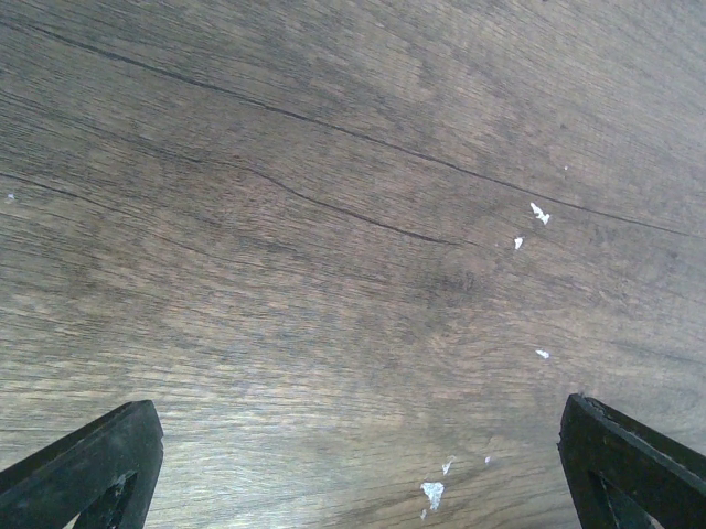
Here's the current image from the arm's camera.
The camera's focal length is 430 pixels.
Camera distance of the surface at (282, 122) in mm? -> roughly 149 mm
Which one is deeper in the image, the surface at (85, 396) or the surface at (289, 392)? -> the surface at (289, 392)
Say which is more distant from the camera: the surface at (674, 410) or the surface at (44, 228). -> the surface at (674, 410)
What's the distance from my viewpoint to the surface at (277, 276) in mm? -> roughly 153 mm
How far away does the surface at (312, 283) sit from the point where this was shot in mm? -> roughly 159 mm
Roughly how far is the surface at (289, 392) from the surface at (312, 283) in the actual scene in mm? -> roughly 41 mm
